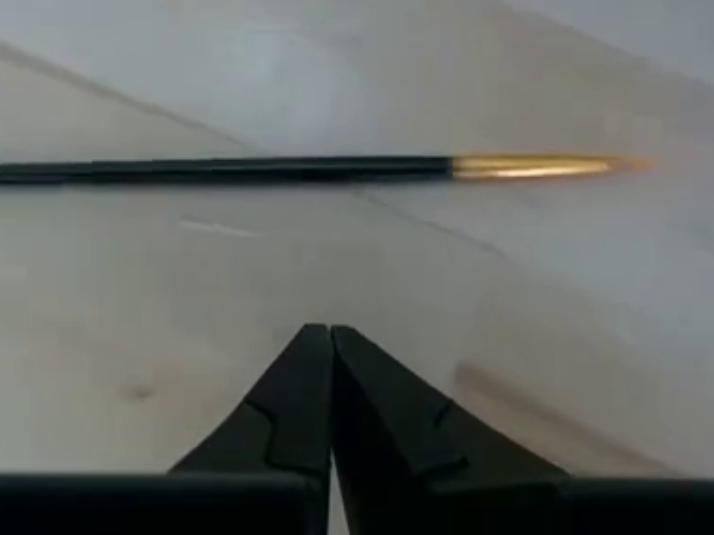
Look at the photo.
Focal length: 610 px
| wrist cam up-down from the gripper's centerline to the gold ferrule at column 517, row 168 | 0.033 m up. |
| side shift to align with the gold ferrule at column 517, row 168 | 0.029 m right. |
